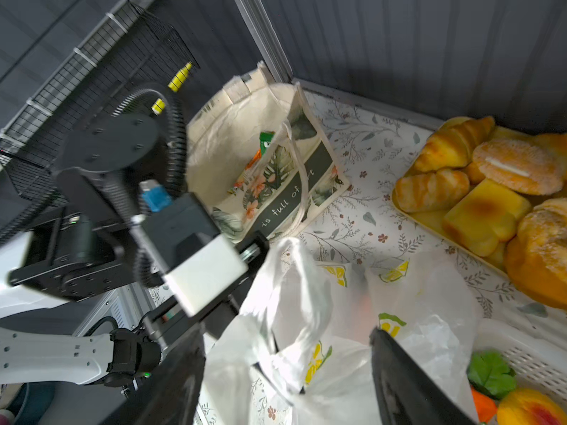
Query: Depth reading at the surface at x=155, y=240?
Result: 104 mm
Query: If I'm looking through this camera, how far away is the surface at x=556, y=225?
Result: 276 mm
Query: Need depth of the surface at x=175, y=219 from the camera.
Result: 109 mm
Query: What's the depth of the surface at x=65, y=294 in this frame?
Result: 219 mm
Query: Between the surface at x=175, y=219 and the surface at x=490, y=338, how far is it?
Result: 352 mm
